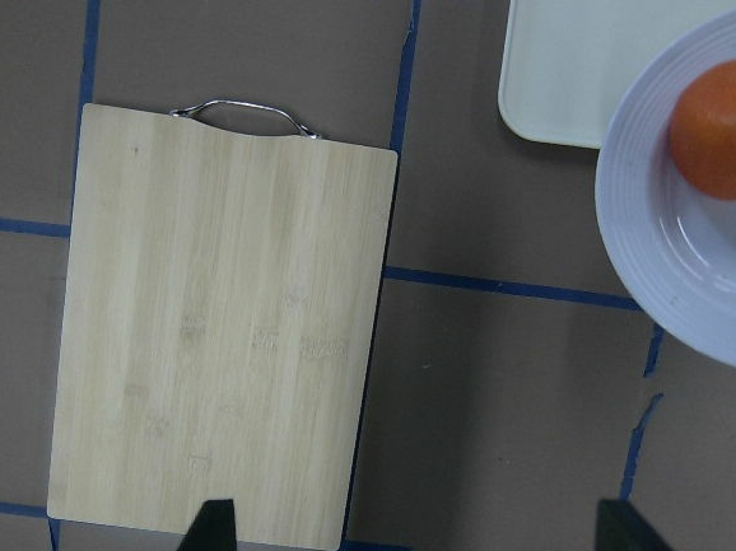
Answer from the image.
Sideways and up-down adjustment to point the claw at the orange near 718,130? 171 millimeters to the right; 133 millimeters up
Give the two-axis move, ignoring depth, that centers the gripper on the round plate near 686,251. 174 millimeters to the right; 71 millimeters up
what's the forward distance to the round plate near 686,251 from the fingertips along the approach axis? approx. 187 millimeters
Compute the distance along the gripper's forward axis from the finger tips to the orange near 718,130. approx. 157 millimeters
